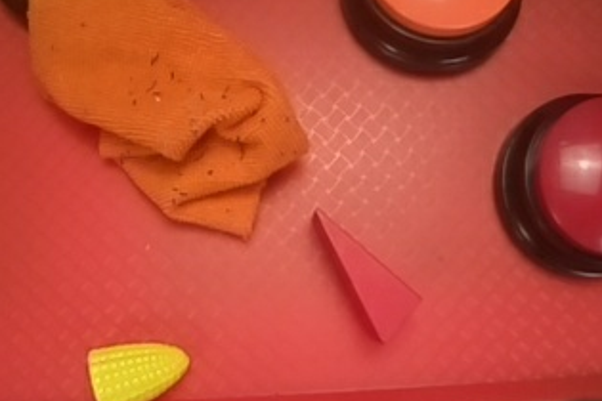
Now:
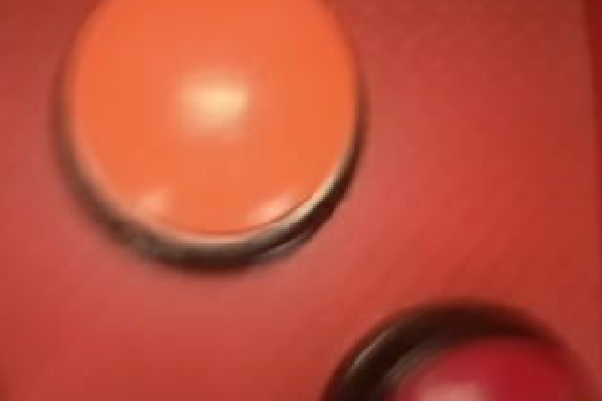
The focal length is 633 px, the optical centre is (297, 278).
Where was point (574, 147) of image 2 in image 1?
out of view
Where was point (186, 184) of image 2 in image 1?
[429, 6]
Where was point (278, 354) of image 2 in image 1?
[469, 127]
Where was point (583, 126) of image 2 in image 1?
out of view
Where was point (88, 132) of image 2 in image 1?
out of view
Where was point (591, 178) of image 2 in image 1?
out of view
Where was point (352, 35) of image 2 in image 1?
out of view
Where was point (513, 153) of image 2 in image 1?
out of view
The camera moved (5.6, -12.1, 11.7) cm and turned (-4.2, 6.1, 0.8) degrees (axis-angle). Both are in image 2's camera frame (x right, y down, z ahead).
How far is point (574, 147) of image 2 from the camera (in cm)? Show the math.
In image 1: out of view, so can't triangulate
Estimated depth ≈ 20.7 cm
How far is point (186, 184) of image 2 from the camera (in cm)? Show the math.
In image 1: (429, 6)
Lens distortion: small
With the camera's turn undone = (429, 6) rotated by (4.2, -6.1, -0.8) degrees = (359, -47)
Disparity in y = -47 − 184 = -231 px
Pixels from centre = -47 − 278 = -325 px
Depth = (focal length × move down − pixels from centre × move ahead) / disparity = (633 × (-12.1) − (-325) × 11.7) / (-231) = (-7659.3 − (-3802.5)) / (-231) = -3856.8 / (-231) = 16.7 cm
